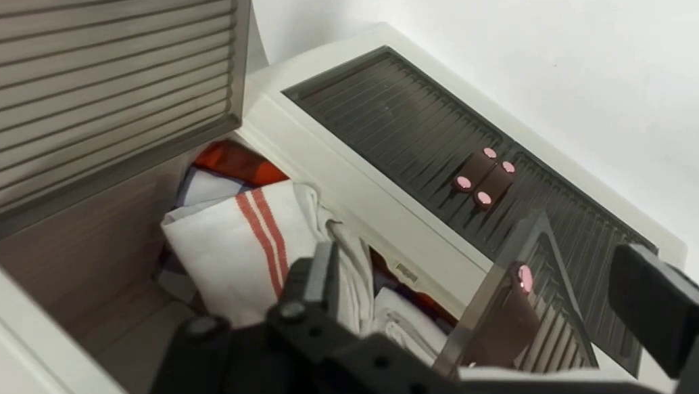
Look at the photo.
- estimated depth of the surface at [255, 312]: 489 millimetres
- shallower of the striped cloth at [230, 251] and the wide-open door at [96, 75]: The wide-open door
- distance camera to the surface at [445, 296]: 379 millimetres
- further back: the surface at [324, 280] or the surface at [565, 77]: The surface at [565, 77]
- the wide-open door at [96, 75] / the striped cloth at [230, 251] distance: 202 millimetres
